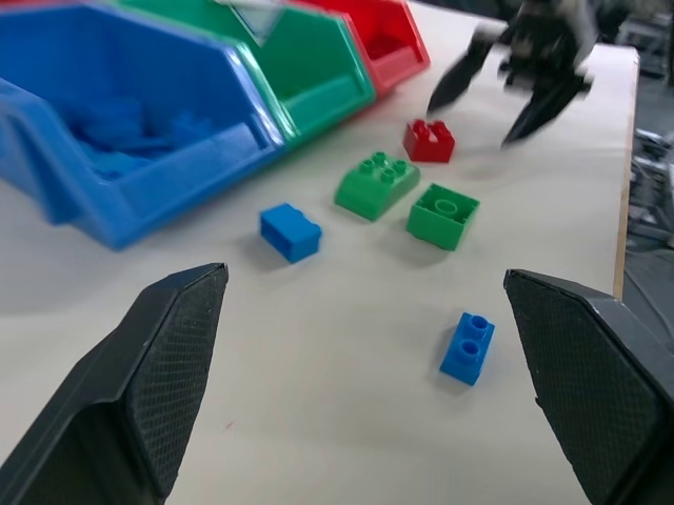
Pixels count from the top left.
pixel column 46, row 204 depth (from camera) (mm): 201
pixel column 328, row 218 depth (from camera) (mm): 253
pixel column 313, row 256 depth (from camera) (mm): 226
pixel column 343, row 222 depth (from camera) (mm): 252
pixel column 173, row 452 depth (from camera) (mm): 70
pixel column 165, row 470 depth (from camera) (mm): 67
